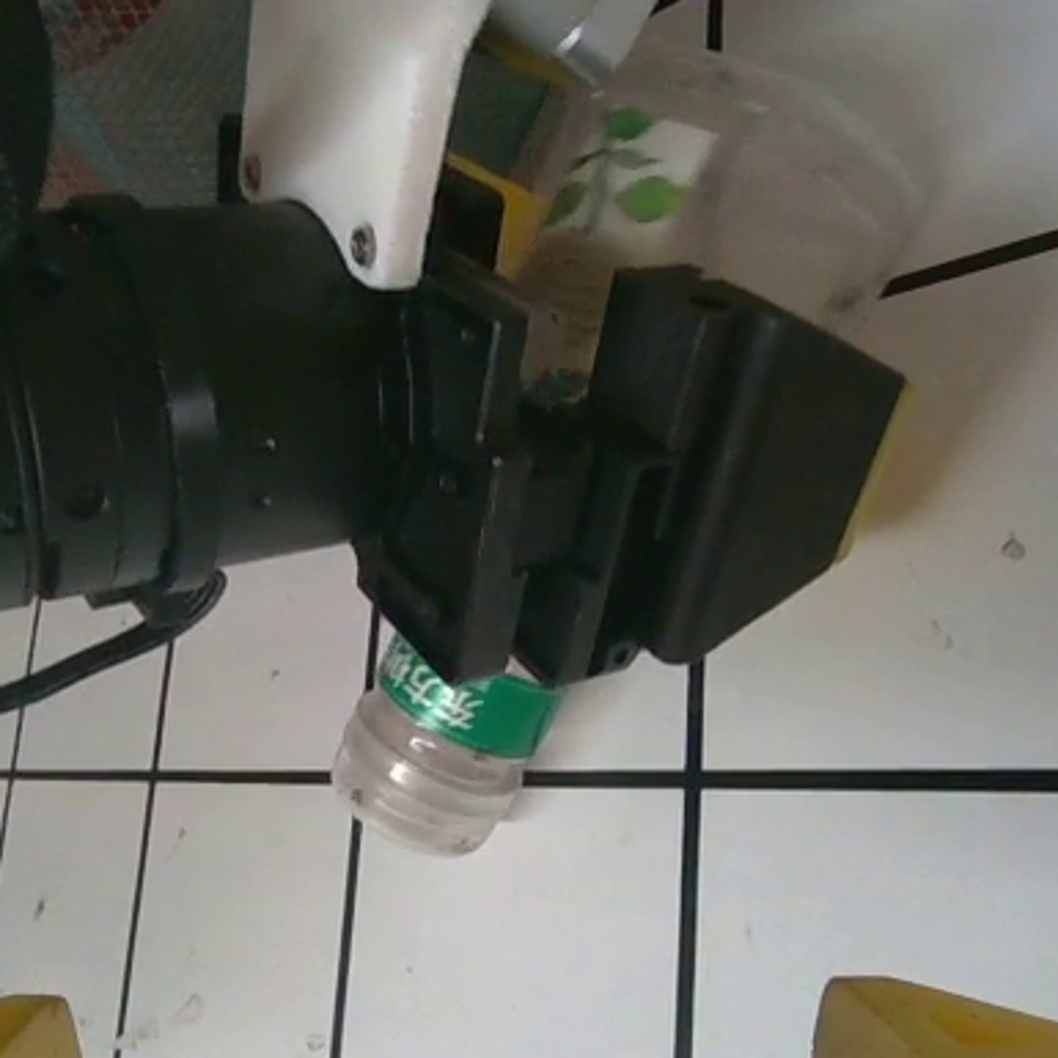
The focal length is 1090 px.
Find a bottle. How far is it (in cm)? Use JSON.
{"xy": [432, 754], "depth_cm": 22.6}
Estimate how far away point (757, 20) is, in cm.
25.7
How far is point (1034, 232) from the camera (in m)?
0.202
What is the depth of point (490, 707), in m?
0.222
